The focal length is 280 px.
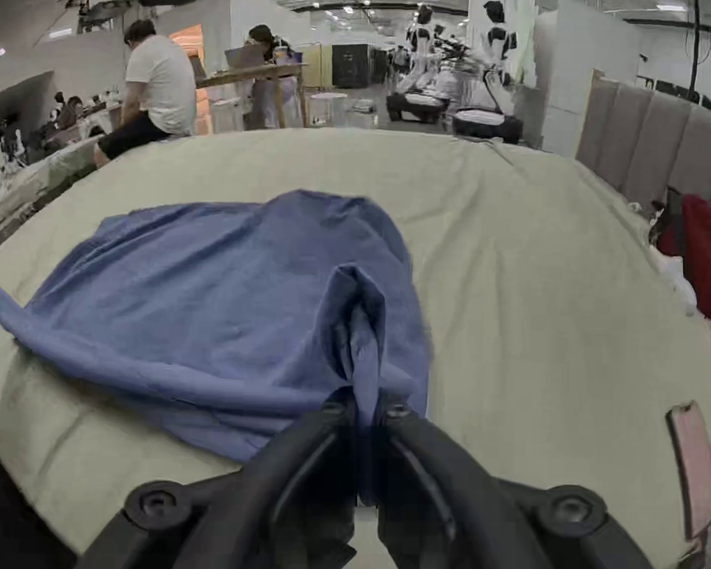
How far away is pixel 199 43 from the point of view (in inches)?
176.11

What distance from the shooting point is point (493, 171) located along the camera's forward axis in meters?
0.613

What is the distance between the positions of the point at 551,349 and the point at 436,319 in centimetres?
13.1

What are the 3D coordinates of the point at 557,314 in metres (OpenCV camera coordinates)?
(0.237, 0.040, 0.280)

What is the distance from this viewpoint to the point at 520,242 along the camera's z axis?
388 millimetres

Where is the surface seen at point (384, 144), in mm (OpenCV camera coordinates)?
(83, -408, 759)

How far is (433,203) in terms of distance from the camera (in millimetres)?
472

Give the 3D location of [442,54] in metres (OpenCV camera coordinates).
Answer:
(0.970, -2.629, 2.446)

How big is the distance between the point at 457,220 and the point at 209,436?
430 mm

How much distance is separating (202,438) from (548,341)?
1.081 ft

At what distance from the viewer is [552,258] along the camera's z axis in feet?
1.170

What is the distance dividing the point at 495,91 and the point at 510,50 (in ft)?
1.532

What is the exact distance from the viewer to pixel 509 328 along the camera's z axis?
0.890ft

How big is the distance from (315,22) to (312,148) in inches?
314.08

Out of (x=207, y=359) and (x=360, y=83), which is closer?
(x=207, y=359)

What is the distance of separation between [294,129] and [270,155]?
32.4 cm

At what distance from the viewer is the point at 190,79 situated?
1.239m

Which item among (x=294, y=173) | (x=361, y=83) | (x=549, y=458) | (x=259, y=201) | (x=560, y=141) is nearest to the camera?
(x=549, y=458)

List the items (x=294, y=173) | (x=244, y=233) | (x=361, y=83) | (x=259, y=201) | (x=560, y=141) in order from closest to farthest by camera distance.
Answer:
(x=244, y=233) → (x=259, y=201) → (x=294, y=173) → (x=560, y=141) → (x=361, y=83)

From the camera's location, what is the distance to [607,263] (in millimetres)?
345

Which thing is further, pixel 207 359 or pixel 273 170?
pixel 273 170

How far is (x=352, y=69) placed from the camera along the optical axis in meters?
5.939

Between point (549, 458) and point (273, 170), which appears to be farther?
point (273, 170)
